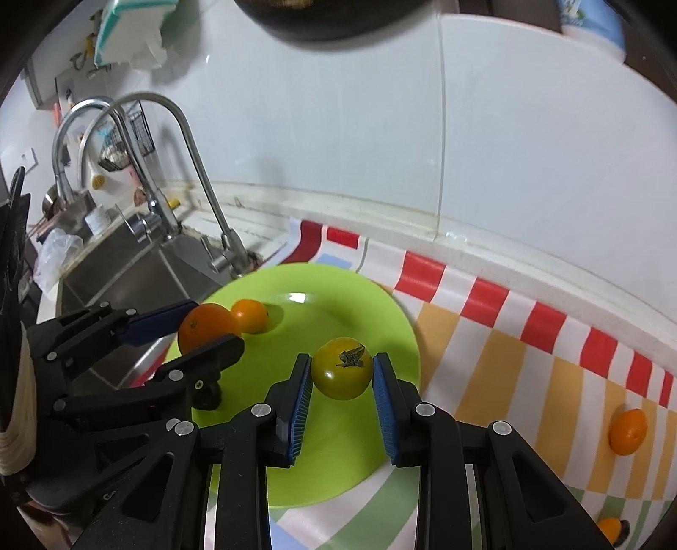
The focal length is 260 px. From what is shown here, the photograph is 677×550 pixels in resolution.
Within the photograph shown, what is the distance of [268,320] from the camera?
0.773 ft

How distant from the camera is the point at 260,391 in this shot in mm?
188

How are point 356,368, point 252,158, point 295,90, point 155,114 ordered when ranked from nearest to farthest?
point 356,368, point 295,90, point 252,158, point 155,114

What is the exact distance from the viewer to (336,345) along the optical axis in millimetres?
114

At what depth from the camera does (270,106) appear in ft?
0.769

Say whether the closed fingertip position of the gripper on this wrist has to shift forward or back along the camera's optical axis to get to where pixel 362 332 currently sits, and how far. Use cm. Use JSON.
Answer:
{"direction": "forward", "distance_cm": 8.1}

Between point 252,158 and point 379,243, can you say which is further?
point 252,158

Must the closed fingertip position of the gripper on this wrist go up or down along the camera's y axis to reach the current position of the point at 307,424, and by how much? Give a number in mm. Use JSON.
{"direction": "down", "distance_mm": 57}

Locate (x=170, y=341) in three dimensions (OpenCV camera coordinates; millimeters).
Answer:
(-205, 59, 258)

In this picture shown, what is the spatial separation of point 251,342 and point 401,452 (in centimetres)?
18.7

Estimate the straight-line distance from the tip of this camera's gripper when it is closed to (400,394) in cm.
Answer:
5.0

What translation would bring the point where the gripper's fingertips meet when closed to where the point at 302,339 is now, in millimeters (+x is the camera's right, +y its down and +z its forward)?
(-35, 5, 88)

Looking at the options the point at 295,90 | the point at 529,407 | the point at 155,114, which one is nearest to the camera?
the point at 529,407

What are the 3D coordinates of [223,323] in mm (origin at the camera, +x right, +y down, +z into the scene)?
(-73, 20, 147)

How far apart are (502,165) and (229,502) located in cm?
23.7

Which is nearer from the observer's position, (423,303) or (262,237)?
(423,303)

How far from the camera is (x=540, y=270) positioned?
0.613 feet

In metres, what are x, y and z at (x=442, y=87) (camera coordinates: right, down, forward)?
(0.075, -0.152, 0.139)

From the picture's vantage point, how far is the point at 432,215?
0.753 feet

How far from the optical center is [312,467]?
138mm

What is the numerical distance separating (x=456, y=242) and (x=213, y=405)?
0.251 meters

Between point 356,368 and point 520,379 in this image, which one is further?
point 520,379

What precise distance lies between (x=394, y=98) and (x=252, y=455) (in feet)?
0.782

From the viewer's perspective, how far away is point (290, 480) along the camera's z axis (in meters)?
0.131

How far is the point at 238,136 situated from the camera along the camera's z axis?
29.4 centimetres

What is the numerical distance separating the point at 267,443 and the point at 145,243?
0.606 meters

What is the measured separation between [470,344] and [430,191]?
0.453ft
